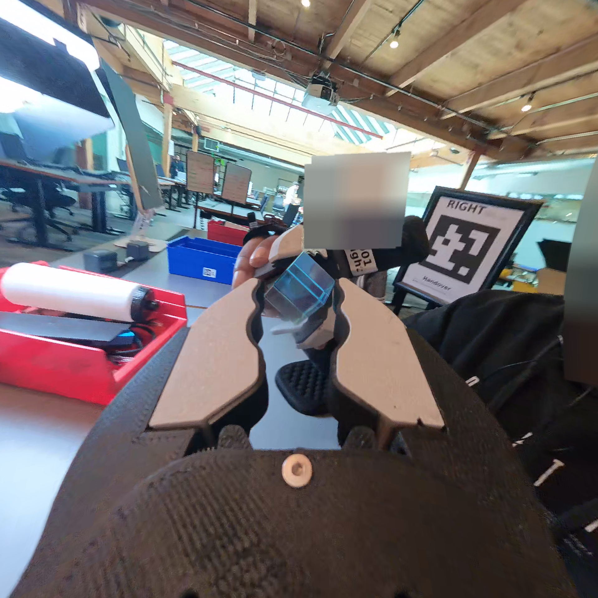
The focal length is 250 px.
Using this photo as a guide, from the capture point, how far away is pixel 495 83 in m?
3.820

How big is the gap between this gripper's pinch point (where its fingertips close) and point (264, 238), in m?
0.081

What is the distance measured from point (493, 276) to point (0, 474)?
0.906 m

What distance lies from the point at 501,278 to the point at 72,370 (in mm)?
4012

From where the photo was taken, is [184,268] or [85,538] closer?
[85,538]

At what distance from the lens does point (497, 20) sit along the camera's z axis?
2539mm

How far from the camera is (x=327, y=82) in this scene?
391.4cm

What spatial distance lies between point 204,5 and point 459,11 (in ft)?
10.617

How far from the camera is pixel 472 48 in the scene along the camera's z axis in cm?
333.2

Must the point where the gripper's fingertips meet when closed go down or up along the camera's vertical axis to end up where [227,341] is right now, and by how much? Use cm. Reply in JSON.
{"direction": "down", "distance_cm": 2.4}

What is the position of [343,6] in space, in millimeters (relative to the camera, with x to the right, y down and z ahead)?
(556, -3690, 3164)

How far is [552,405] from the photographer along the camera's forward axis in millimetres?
264

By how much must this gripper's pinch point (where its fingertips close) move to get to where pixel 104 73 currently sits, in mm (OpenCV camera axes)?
(-597, -683, 626)

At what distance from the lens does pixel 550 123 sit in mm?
4041

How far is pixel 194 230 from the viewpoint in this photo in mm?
1627

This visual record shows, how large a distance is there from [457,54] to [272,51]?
107.91 inches

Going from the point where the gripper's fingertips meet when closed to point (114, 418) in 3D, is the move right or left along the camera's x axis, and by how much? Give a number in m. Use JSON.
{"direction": "left", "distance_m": 0.046}

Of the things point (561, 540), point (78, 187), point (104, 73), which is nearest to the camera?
point (561, 540)

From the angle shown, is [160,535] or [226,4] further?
[226,4]

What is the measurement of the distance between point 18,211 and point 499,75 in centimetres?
711.7

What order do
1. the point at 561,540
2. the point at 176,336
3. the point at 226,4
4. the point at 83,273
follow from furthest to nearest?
the point at 226,4
the point at 83,273
the point at 561,540
the point at 176,336

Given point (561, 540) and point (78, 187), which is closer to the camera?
point (561, 540)

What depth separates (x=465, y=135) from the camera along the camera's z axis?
16.171 feet

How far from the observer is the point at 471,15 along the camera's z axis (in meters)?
2.874

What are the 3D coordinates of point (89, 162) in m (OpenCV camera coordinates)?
(-3.543, -2.305, 4.243)

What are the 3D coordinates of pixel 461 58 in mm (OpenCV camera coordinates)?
(2294, -3404, 3550)

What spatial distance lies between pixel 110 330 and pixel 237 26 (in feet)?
18.087
